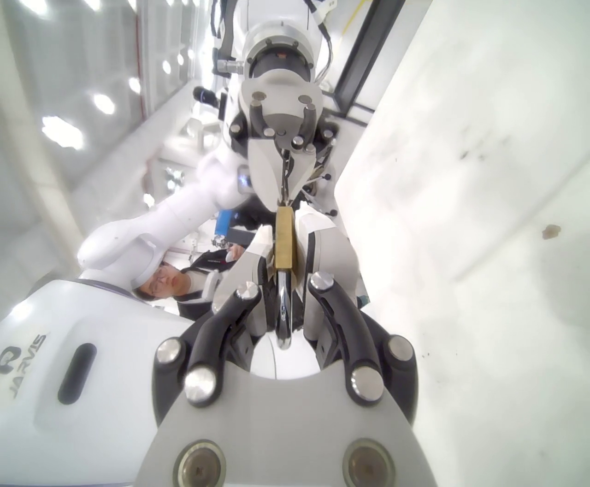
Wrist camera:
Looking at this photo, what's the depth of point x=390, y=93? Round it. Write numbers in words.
forty-four centimetres
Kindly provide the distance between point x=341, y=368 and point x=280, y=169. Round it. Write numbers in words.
thirteen centimetres
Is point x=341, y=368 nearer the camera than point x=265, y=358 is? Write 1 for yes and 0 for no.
1
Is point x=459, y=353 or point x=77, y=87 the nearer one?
point x=459, y=353
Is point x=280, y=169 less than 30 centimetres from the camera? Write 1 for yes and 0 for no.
1
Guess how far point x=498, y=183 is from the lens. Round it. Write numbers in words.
twenty-two centimetres
